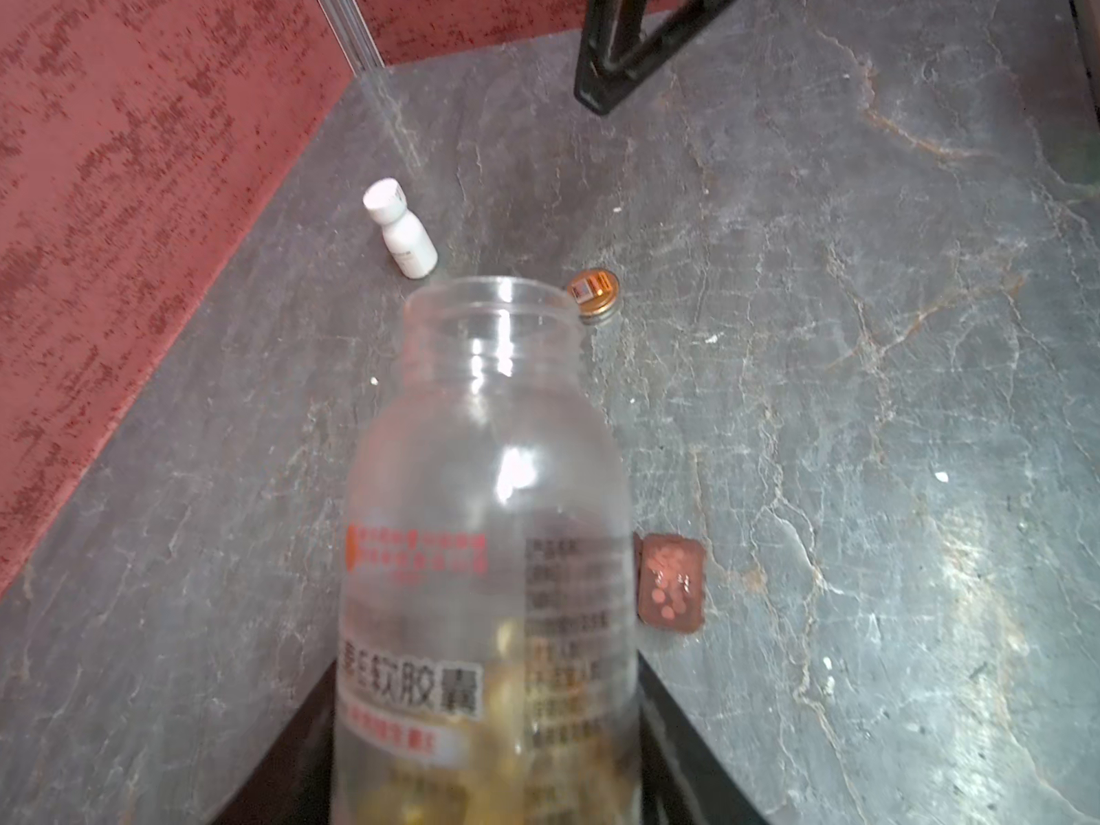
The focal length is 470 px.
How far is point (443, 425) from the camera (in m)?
0.069
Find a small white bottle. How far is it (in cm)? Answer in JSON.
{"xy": [410, 245], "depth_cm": 38.7}
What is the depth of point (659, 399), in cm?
28.7
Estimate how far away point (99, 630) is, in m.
0.350
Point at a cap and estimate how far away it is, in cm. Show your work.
Location: (593, 287)
Edge pixels: (585, 270), (608, 316)
Apparent span = sqrt((608 - 585)^2 + (316 - 270)^2) = 51 px
Actual span ≈ 3.7 cm
Distance from the camera = focal length * actual span / apparent span = 470 * 3.7 / 51 = 34.1 cm
